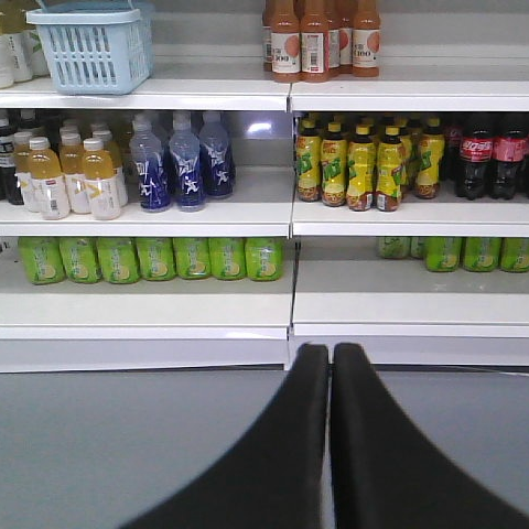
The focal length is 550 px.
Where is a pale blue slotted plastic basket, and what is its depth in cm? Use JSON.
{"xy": [97, 43], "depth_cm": 104.6}
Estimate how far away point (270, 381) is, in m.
1.40
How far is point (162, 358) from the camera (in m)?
1.41
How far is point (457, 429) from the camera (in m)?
1.26
